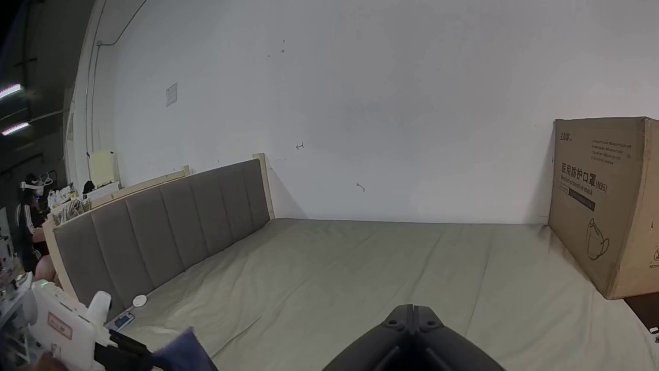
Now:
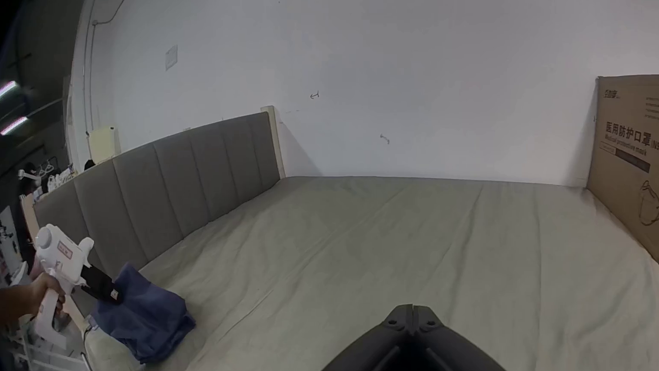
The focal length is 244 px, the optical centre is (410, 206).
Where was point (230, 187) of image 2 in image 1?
[226, 227]
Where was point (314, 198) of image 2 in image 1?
[298, 240]
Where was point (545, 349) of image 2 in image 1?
hidden
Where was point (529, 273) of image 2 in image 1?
[466, 307]
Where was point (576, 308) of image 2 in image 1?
[501, 336]
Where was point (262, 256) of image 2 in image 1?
[253, 289]
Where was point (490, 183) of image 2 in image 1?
[454, 225]
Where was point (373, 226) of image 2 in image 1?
[344, 266]
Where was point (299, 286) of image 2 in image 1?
[282, 314]
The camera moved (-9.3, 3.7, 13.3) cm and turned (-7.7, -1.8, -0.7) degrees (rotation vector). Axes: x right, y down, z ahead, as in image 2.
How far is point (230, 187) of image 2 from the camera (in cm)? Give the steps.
Match in image 1: (226, 227)
Lens distortion: too large to triangulate
Depth: about 83.8 cm
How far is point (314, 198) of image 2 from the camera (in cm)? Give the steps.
Match in image 1: (298, 240)
Lens distortion: too large to triangulate
Depth: about 88.1 cm
